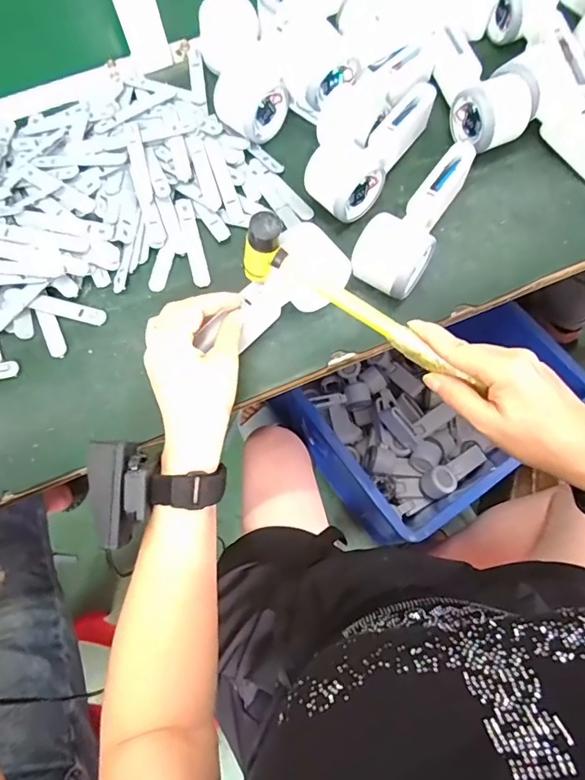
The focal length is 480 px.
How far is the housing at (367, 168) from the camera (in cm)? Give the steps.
Edges: (428, 82), (336, 219)
Physical span ≈ 15.9 cm
Span in pixels = sqrt((428 - 336)^2 + (219 - 82)^2) = 165 px
Depth = focal length * physical span / span in pixels = 480 * 15.9 / 165 = 46.3 cm
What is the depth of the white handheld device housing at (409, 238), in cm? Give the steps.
Edges: (463, 141), (385, 295)
Physical span ≈ 15.7 cm
Span in pixels = sqrt((463 - 385)^2 + (295 - 141)^2) = 173 px
Depth = focal length * physical span / span in pixels = 480 * 15.7 / 173 = 43.6 cm
